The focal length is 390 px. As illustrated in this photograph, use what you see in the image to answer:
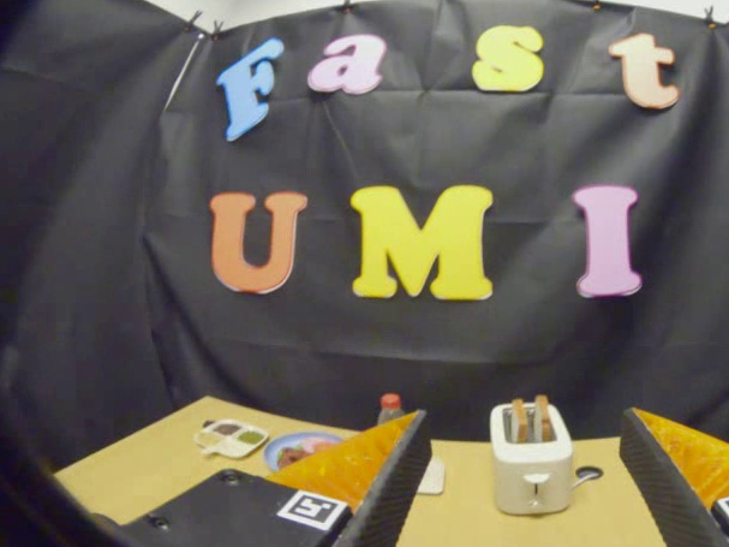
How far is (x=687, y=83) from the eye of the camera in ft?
2.200

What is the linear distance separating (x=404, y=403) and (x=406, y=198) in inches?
23.63

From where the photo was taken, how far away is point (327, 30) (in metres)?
1.053

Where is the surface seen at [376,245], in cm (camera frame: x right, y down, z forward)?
(3.0, -8.0, 99.8)

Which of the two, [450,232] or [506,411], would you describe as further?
[450,232]

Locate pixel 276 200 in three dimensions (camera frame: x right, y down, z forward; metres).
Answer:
(-0.266, -0.225, 1.083)

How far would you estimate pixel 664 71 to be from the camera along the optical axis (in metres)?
0.708

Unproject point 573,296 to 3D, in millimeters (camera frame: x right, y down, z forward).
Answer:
(490, 70, 822)

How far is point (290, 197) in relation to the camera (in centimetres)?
107.1

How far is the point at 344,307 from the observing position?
101.9cm

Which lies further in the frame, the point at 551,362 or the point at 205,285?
the point at 205,285

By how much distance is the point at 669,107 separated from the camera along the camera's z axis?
71.2 centimetres

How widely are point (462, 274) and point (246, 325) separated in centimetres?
65.3

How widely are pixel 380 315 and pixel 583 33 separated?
111.3cm

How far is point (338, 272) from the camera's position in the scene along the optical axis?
1.027m

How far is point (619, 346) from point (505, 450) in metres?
0.531

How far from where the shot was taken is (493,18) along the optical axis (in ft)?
2.911

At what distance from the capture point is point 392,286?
3.229ft

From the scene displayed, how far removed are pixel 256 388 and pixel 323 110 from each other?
3.058 feet

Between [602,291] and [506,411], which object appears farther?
[602,291]

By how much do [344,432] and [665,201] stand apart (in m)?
1.041
